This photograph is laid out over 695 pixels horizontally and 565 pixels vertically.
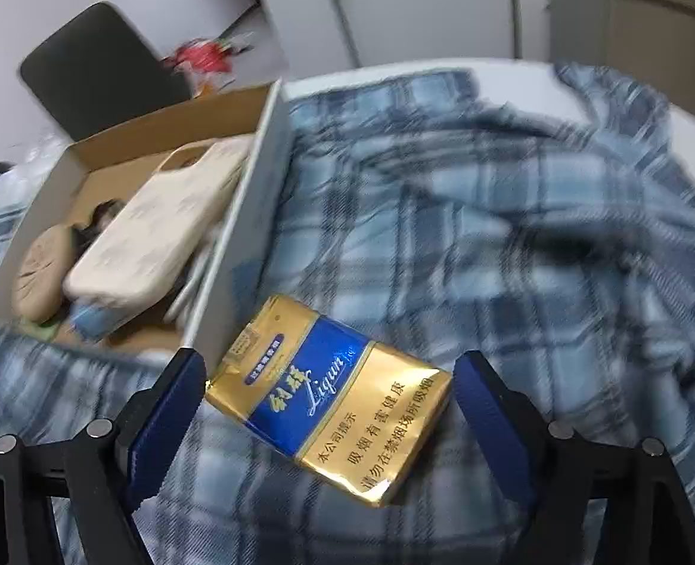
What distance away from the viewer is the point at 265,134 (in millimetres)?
182

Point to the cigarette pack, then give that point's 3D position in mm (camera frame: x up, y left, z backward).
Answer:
(328, 397), at (-40, 6, -122)

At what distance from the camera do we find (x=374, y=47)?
1.064 m

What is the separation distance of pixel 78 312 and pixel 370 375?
158 millimetres

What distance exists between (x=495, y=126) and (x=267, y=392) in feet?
0.525

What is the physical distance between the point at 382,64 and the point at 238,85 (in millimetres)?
1282

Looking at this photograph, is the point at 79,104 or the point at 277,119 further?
the point at 79,104

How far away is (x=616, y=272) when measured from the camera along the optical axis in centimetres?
11.7

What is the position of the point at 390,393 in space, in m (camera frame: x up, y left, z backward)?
(-0.037, -0.014, -0.118)

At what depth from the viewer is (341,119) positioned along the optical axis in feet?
0.798

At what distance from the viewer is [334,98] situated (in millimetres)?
263

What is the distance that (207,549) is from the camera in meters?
0.118

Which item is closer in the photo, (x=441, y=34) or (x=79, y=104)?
(x=79, y=104)

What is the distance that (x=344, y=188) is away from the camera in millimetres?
204

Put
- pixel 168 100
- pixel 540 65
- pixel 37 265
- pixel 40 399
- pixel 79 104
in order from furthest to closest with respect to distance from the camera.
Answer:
pixel 168 100 > pixel 79 104 > pixel 540 65 > pixel 37 265 > pixel 40 399

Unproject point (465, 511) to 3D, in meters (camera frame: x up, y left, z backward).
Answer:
(-0.080, -0.042, -0.104)

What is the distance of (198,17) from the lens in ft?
7.385

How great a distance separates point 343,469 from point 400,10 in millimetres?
1248
